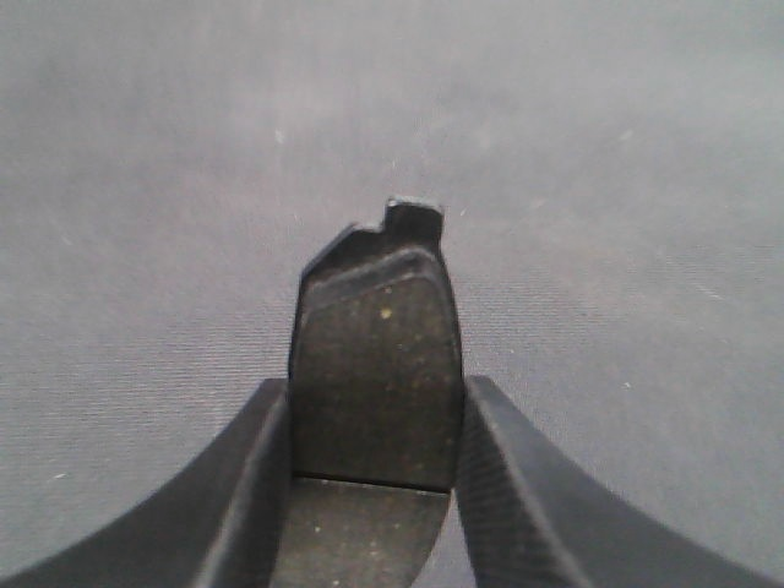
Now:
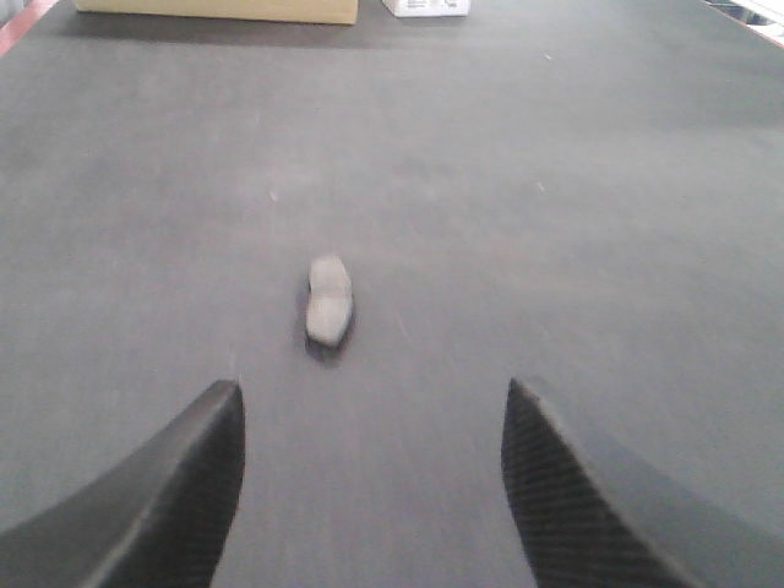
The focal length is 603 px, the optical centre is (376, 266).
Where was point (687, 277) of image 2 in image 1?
out of view
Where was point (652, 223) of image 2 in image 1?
[767, 204]
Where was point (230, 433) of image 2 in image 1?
on the gripper
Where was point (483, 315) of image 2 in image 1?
[547, 347]
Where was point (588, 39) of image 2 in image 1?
out of view
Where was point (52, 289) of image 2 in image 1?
out of view
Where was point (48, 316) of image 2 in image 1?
out of view
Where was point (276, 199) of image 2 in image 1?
[282, 140]
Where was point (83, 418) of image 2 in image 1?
[23, 499]
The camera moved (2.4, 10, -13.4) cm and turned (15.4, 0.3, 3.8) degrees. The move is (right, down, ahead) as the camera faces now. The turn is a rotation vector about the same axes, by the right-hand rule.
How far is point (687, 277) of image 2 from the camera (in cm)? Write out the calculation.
Match in image 1: out of view, so can't triangulate
Depth ≈ 53.2 cm
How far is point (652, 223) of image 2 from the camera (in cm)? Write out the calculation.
Match in image 1: (767, 204)
Lens distortion: small
With the camera's turn undone = (767, 204) rotated by (-15.4, -0.3, -3.8) degrees = (764, 341)
Disparity in y = 341 - 223 = 118 px
Pixels from centre = 341 - 266 = 75 px
Depth = (focal length · move down - pixels from centre · move ahead) / disparity = (603 · 10 - 75 · (-13.4)) / 118 = (6030 - (-1005)) / 118 = 7035 / 118 = 59.6 cm
